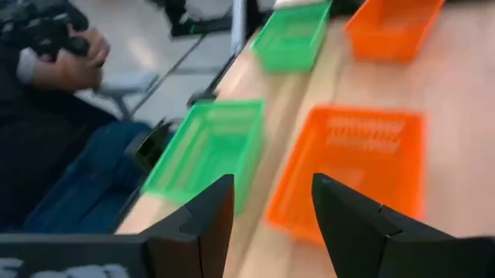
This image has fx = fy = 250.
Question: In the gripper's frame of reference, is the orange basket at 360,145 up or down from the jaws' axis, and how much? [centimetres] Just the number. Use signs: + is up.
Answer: -5.2

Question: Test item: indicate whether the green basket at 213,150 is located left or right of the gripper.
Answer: left

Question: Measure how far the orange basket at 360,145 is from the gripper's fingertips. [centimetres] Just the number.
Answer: 22.0

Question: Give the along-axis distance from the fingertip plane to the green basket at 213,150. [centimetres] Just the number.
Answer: 24.8

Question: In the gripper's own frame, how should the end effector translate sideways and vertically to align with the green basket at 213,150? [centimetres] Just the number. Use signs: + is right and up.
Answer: -6.2, -8.8

